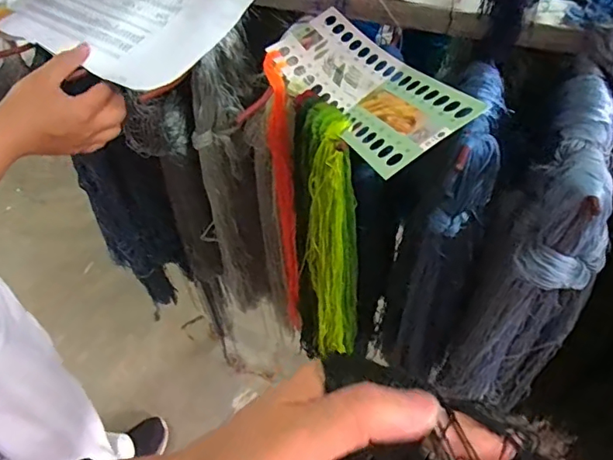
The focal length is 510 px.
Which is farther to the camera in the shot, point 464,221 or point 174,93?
point 174,93

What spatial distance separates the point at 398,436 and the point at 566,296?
0.397 meters

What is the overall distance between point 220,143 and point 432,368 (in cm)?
41.4

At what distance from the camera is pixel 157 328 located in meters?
1.538

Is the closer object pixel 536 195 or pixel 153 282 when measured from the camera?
pixel 536 195

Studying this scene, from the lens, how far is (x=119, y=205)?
77.6cm

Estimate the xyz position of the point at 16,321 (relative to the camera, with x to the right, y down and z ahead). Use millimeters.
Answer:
(-429, 135, 736)

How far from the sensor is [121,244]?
82.4cm

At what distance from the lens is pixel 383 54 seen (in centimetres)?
50.4

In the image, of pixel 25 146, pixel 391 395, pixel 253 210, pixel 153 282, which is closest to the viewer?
pixel 391 395

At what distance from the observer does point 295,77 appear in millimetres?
526

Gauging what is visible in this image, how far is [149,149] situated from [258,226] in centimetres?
20.4

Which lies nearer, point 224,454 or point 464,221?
point 224,454

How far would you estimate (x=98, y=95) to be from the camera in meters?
0.507

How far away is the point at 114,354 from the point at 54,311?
24.4cm

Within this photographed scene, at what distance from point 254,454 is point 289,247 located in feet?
1.799

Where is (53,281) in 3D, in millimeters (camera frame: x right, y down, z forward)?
(-814, 167, 1605)

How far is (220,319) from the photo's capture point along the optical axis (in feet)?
3.254

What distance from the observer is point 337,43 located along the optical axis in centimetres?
52.9

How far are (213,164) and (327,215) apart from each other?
21.4 cm

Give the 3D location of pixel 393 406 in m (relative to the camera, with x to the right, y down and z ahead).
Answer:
(0.034, 0.070, 0.213)

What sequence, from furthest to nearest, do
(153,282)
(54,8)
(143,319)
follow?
(143,319) > (153,282) > (54,8)

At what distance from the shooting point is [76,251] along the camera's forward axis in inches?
65.19
